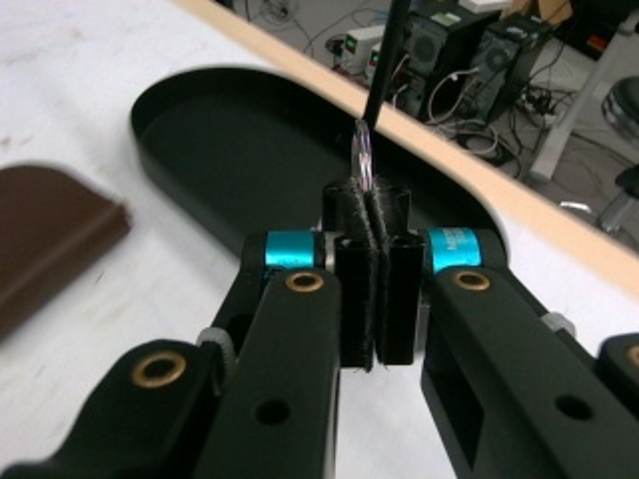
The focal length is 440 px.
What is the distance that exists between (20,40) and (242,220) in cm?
31.2

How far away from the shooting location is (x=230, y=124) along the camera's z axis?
36.5cm

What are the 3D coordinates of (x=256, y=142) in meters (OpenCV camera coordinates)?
(-0.051, -0.079, 0.354)

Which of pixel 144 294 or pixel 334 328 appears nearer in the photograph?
pixel 334 328

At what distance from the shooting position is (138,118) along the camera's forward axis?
32.2cm

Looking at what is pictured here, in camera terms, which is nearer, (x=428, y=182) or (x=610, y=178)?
(x=428, y=182)

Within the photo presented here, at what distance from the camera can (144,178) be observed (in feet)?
1.017

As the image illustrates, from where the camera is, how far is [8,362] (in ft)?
0.697

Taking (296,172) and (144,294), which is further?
(296,172)

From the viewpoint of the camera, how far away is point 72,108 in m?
0.353

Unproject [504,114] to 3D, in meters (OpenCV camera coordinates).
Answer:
(0.752, -0.508, 1.746)

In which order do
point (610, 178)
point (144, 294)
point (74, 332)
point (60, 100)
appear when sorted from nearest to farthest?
point (74, 332), point (144, 294), point (60, 100), point (610, 178)

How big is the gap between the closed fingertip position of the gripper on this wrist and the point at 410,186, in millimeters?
236

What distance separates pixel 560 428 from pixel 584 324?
277mm

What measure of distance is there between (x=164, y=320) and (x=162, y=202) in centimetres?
9.4

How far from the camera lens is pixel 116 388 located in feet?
0.185

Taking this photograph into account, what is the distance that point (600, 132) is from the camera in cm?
171.8

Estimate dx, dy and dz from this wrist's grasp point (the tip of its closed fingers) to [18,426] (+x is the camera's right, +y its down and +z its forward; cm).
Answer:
(-14.5, 7.7, 8.2)

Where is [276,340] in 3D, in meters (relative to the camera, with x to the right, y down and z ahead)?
(-0.006, 0.014, 0.062)

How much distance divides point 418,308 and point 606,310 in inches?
10.47

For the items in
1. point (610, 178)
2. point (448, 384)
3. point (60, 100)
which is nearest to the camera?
point (448, 384)

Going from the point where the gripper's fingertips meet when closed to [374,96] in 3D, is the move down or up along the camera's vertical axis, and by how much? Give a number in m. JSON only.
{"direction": "up", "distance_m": 0.109}

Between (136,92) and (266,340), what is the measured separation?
380 mm

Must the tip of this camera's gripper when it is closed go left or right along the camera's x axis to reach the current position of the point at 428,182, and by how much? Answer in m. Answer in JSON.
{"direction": "right", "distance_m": 0.071}

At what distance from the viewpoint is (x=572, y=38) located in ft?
7.364

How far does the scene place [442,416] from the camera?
0.080 meters

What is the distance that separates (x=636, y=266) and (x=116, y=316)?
376mm
